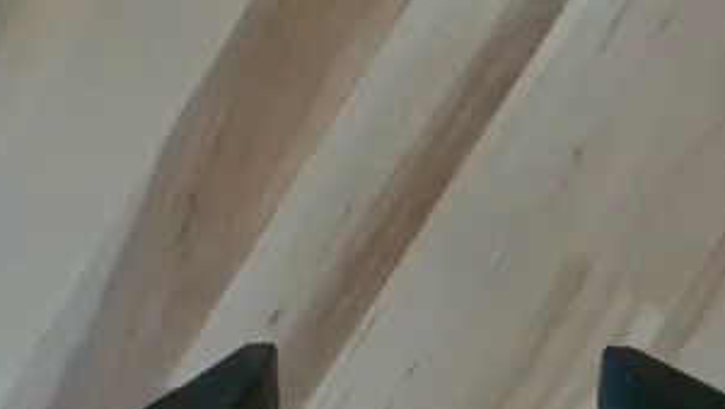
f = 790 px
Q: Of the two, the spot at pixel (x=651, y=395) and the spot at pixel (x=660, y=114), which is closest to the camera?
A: Checking the spot at pixel (x=651, y=395) against the spot at pixel (x=660, y=114), the one with less depth is the spot at pixel (x=651, y=395).
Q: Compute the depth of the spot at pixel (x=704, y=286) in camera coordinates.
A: From where the picture was taken, the spot at pixel (x=704, y=286) is about 10.5 inches away.
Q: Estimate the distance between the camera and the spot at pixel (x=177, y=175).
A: From where the picture was taken, the spot at pixel (x=177, y=175) is about 10.4 inches away.
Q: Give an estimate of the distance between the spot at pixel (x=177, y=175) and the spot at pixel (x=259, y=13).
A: From the spot at pixel (x=177, y=175) to the spot at pixel (x=259, y=13) it is 2.4 inches.
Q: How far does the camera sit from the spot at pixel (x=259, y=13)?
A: The depth at the spot at pixel (x=259, y=13) is 10.3 inches.
